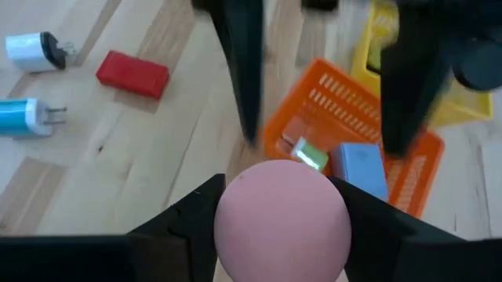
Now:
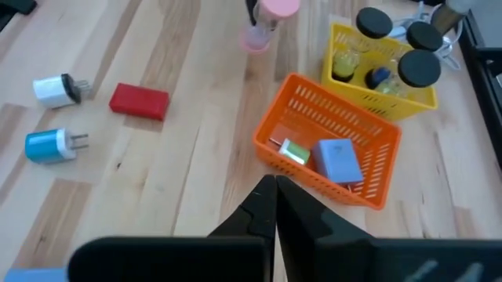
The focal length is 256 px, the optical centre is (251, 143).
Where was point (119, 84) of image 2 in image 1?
[111, 52]
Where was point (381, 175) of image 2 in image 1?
[413, 193]
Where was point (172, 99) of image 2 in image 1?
[172, 75]
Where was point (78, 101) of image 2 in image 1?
[61, 67]
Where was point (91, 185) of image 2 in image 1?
[66, 168]
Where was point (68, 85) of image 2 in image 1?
[48, 47]
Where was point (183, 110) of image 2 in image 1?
[183, 90]
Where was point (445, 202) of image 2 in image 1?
[483, 231]
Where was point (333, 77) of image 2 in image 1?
[367, 68]
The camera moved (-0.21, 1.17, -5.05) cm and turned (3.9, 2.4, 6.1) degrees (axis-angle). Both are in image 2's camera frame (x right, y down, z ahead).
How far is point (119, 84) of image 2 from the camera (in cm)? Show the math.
Match in image 1: (111, 52)
Lens distortion: small
Without the rotation = (111, 52) rotated by (-3.9, -2.4, -6.1) degrees = (92, 85)
Parallax in x = 92 - 119 = -27 px
Pixels from centre = 92 - 251 = -159 px
Depth = (focal length * move right - pixels from centre * move ahead) / parallax = (256 * (-0.21) - (-159) * (-5.05)) / (-27) = (-53.76 - 802.95) / (-27) = -856.71 / (-27) = 31.7 cm
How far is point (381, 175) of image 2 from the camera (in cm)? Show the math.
Match in image 1: (413, 193)
Lens distortion: small
Without the rotation = (413, 193) rotated by (-3.9, -2.4, -6.1) degrees = (406, 193)
Parallax in x = 406 - 381 = 25 px
Pixels from centre = 406 - 251 = 155 px
Depth = (focal length * move right - pixels from centre * move ahead) / parallax = (256 * (-0.21) - 155 * (-5.05)) / 25 = (-53.76 - (-782.75)) / 25 = 728.99 / 25 = 29.2 cm
